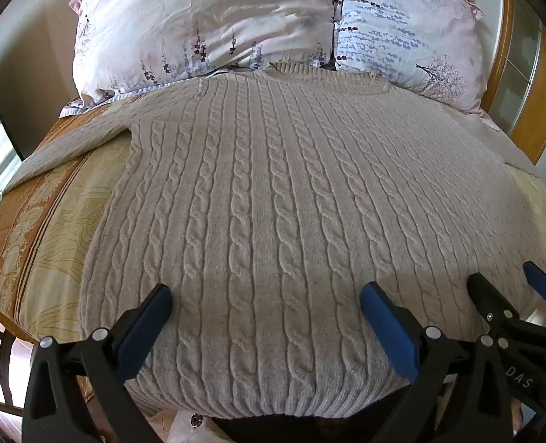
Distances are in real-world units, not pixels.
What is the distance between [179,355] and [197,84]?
34.0 centimetres

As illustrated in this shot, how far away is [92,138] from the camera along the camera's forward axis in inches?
8.33

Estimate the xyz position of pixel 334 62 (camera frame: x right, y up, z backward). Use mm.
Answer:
(118, 304, -342)

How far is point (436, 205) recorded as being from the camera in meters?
0.15

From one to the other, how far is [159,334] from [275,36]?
16.52 inches

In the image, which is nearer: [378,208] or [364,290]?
[364,290]

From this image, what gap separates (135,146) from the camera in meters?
0.19

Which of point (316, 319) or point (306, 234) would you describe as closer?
point (316, 319)

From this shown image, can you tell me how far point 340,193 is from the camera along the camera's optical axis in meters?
0.15

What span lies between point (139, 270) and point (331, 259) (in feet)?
0.36

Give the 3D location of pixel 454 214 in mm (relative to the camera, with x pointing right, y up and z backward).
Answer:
(153, 7, -146)

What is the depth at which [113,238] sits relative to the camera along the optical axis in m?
0.12

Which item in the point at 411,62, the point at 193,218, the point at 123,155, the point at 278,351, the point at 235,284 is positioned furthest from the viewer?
the point at 411,62

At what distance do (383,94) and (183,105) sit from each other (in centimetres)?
30.5

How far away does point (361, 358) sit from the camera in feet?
0.29

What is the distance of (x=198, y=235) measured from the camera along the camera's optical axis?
5.15 inches

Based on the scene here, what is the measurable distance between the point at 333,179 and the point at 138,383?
0.18 meters

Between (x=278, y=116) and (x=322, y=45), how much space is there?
0.777ft

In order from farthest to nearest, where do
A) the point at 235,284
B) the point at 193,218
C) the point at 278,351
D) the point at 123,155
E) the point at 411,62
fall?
1. the point at 411,62
2. the point at 123,155
3. the point at 193,218
4. the point at 235,284
5. the point at 278,351

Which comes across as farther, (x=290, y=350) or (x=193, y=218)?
(x=193, y=218)

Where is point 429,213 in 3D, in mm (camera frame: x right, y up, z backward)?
(122, 7, -146)

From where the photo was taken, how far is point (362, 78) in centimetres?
32.1

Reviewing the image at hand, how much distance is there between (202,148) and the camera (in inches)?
7.33
